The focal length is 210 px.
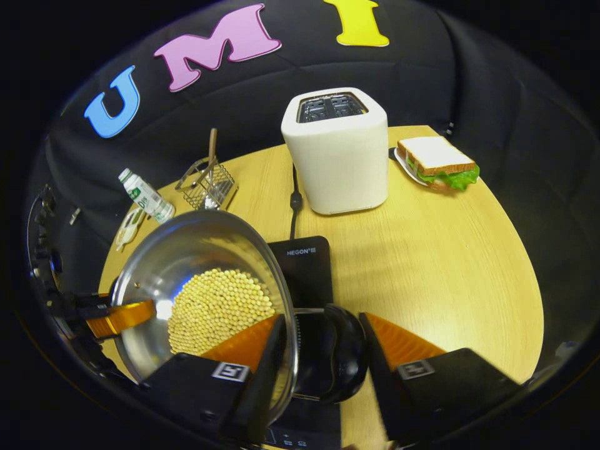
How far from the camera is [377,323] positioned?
0.109m

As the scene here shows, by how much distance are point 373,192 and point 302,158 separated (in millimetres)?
109

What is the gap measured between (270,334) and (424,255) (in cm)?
21.4

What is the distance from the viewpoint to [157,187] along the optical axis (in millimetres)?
721

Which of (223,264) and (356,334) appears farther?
(223,264)

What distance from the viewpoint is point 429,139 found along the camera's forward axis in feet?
0.947

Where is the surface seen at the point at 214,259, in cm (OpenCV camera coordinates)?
(-10.4, 4.6, 22.2)

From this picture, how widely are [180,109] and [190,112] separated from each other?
43 mm

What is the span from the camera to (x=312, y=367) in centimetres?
14.1

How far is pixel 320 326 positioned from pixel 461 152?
1.180ft

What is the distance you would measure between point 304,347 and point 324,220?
0.687ft

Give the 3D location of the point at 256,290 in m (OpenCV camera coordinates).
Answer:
(-0.044, 0.074, 0.187)

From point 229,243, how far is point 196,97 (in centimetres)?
60.4

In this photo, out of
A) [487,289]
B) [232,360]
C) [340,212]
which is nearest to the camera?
[232,360]

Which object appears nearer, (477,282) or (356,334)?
(356,334)

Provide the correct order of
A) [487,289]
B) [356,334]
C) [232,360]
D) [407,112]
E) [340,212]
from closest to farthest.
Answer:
1. [232,360]
2. [356,334]
3. [487,289]
4. [340,212]
5. [407,112]

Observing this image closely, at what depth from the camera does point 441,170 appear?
23.6 centimetres

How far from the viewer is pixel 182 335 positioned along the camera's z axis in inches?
6.86

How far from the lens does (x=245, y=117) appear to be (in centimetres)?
54.2

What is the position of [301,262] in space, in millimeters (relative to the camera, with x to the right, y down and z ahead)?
(1, 47, 218)

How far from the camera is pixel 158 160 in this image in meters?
0.620

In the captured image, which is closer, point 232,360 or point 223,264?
point 232,360

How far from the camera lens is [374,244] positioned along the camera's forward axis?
0.836 ft
